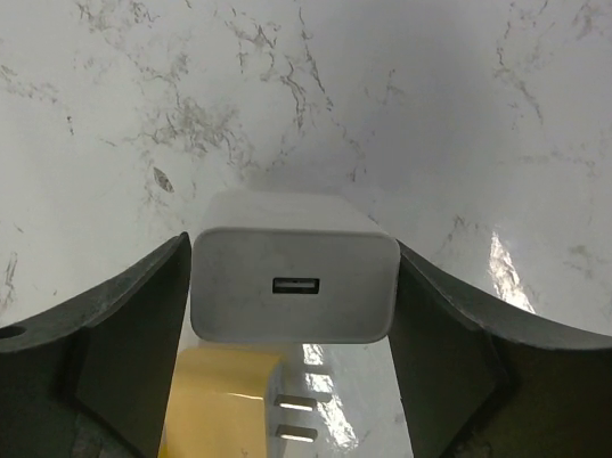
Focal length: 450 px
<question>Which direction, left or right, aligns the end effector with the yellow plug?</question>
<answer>left</answer>
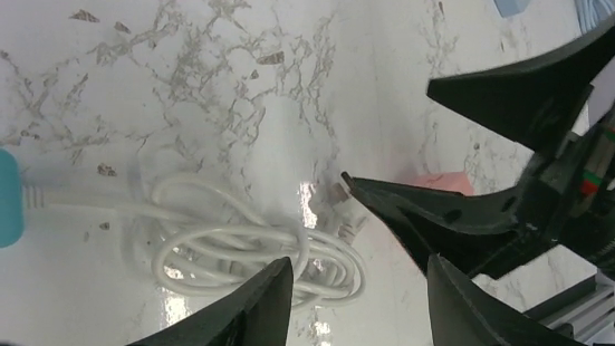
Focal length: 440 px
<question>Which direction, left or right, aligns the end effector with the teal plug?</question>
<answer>left</answer>
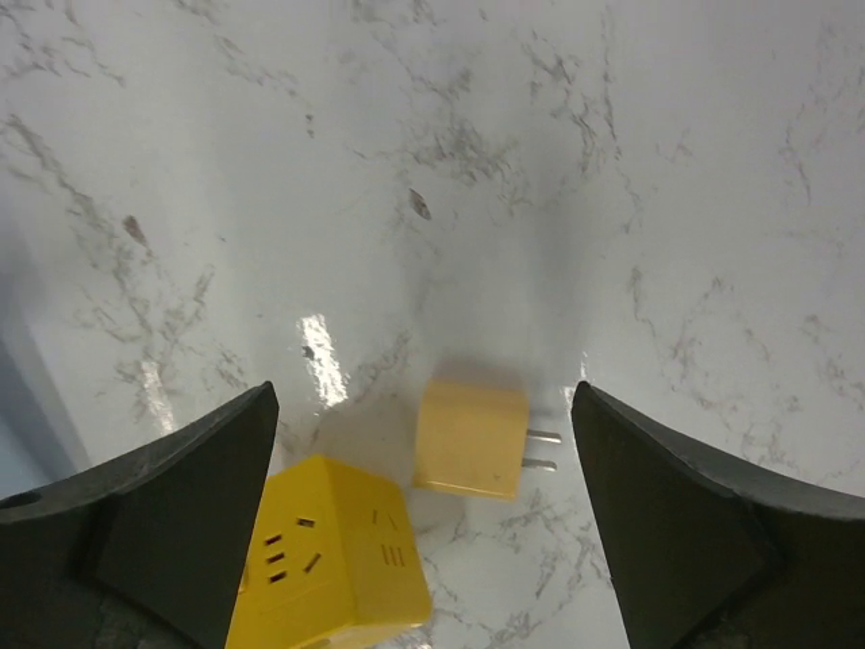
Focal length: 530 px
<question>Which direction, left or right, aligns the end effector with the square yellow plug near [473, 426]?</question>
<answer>right</answer>
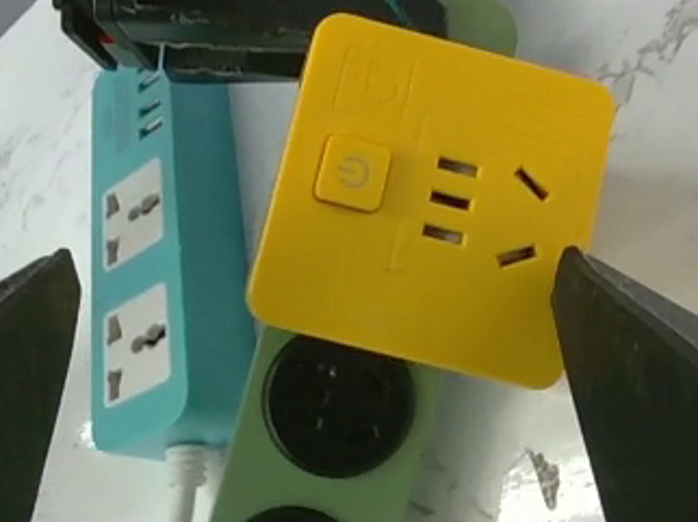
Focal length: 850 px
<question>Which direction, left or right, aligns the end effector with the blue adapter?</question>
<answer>left</answer>
